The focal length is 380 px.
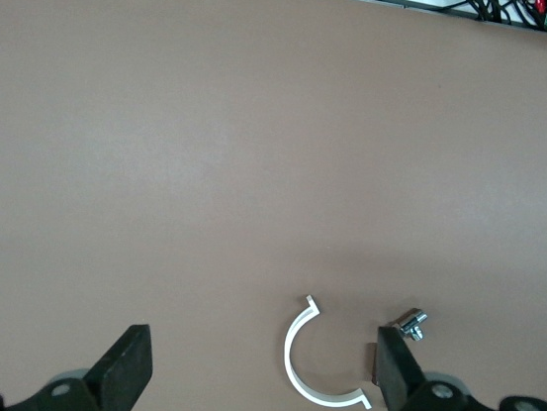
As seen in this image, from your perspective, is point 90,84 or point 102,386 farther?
point 90,84

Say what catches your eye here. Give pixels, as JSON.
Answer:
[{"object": "white half-ring clamp", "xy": [289, 357]}]

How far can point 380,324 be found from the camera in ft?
2.032

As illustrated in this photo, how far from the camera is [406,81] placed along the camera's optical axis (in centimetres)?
61.5

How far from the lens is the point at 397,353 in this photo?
0.418ft

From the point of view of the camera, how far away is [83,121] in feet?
2.029

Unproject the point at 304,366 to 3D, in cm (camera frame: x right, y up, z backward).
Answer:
(5.0, -26.2, -62.1)

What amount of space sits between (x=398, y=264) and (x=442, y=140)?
8.53 inches

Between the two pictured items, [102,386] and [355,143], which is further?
[355,143]

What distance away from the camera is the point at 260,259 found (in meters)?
0.620

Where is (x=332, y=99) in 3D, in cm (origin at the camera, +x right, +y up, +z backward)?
(9.6, 17.1, -61.5)

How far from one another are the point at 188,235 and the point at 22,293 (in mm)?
281

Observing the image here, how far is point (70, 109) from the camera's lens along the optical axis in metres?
0.618

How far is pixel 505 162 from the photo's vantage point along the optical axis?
615 millimetres

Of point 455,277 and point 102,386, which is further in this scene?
point 455,277

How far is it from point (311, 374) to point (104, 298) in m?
0.355

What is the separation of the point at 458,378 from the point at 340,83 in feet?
1.713

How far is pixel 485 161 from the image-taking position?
2.018ft
